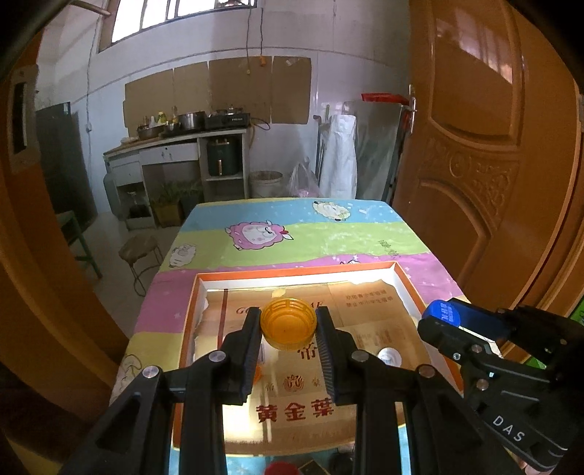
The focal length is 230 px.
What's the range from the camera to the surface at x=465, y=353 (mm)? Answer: 86
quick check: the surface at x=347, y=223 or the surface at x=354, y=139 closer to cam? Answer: surface at x=347, y=223
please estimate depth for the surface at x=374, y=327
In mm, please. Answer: 259
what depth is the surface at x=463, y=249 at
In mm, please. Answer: 570
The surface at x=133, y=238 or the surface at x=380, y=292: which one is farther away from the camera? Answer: surface at x=133, y=238
